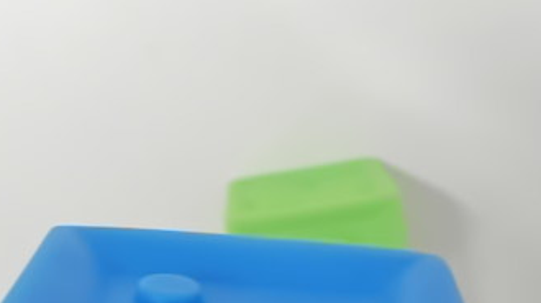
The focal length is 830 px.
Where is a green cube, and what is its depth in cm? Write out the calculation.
Pixel: (340, 202)
Opposite edges: (228, 203), (400, 203)
Size in pixels = 400 − 228 = 172 px
True size ≈ 5.5 cm
Distance from the camera = focal length × true size / size in pixels = 830 × 5.5 / 172 = 26.5 cm
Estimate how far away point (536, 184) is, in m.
0.298
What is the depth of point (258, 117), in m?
0.289
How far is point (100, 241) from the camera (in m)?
0.100
